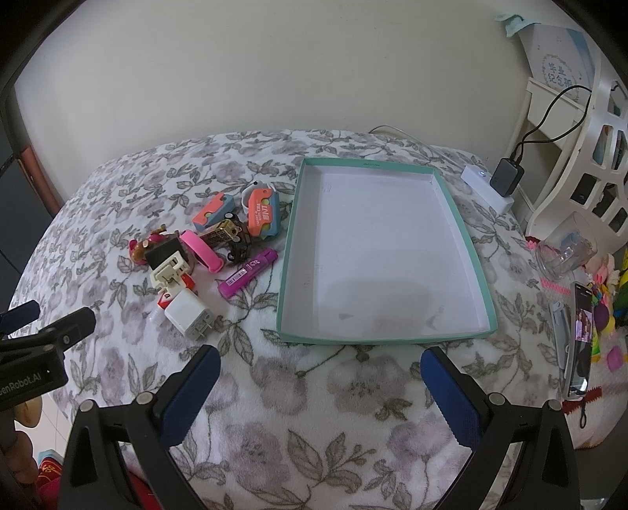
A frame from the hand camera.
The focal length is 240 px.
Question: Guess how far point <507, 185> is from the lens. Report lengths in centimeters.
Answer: 30.8 cm

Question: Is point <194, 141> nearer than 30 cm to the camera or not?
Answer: no

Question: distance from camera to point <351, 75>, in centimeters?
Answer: 39.9 cm

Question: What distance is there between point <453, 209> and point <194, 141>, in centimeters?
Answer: 63.8 cm

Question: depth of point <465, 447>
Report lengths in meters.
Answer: 0.161 m

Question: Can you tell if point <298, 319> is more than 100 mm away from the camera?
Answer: yes

